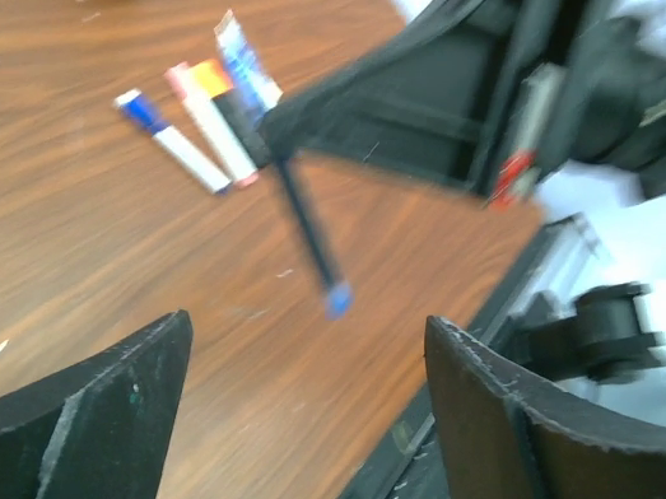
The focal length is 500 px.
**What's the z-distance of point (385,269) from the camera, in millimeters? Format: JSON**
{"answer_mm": 498}

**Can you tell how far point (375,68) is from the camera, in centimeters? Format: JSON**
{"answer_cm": 17.5}

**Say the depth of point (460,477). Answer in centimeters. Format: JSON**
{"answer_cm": 10.3}

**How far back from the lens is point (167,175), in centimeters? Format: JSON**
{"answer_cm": 39.8}

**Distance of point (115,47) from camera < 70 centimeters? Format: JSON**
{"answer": true}

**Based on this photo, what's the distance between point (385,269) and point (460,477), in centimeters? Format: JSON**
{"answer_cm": 39.7}

